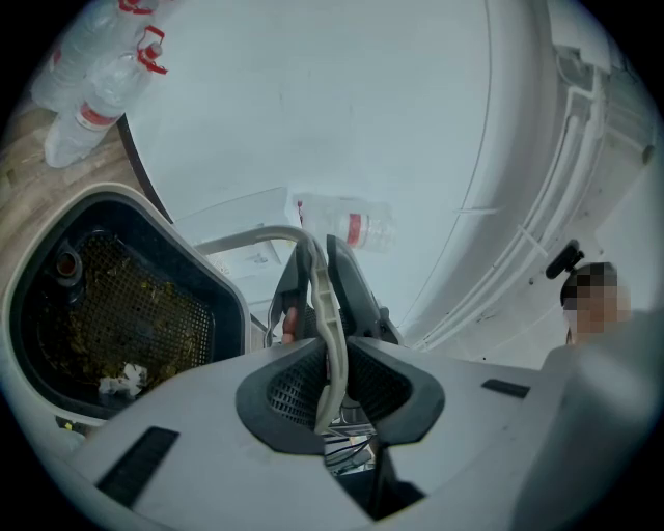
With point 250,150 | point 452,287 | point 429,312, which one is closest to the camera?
point 250,150

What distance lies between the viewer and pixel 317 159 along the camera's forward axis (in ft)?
2.185

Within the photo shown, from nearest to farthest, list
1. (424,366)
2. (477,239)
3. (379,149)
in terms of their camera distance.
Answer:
(424,366) → (379,149) → (477,239)

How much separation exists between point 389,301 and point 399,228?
104.1 centimetres

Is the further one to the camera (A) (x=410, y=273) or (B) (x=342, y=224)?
(A) (x=410, y=273)

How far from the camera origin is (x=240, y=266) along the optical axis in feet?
2.277

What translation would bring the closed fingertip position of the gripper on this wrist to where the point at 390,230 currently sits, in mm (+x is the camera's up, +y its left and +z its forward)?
(224, -284, 642)

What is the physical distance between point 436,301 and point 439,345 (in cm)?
105.7

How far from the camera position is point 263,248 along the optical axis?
65.3 centimetres

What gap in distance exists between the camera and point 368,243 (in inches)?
29.74

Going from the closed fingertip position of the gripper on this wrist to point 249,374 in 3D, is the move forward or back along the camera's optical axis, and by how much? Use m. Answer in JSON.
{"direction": "back", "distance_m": 0.051}

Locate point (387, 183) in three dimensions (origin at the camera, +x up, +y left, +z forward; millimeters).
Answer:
(463, -311, 803)

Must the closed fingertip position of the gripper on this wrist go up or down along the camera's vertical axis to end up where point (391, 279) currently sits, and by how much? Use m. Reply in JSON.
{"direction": "down", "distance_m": 0.094}

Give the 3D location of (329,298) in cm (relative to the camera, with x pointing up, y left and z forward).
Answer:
(-2.5, 0.2, 11.4)

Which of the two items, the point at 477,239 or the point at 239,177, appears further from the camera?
the point at 477,239

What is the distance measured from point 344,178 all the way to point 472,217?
3.899 ft

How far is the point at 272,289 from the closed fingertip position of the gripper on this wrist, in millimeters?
1180

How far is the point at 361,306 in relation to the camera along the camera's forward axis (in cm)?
12.7

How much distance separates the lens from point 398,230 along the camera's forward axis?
1062 millimetres

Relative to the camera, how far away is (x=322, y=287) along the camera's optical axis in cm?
11.7

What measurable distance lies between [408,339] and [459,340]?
124.8 centimetres

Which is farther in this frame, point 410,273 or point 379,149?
point 410,273

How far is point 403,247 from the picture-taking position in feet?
3.884

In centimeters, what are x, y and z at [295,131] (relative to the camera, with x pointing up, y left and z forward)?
(59.1, 16.6, 55.8)

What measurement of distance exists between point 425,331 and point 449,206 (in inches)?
97.63

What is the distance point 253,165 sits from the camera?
62.3 cm

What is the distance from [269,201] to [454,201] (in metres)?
1.246
